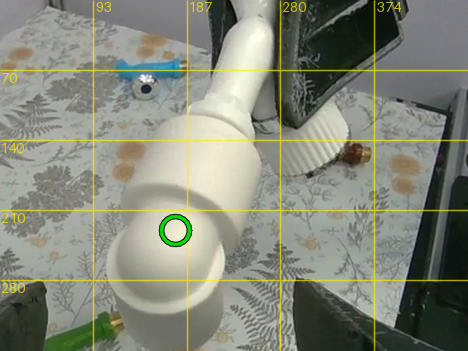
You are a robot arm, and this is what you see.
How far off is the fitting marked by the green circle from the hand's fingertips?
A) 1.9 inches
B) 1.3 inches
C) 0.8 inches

B

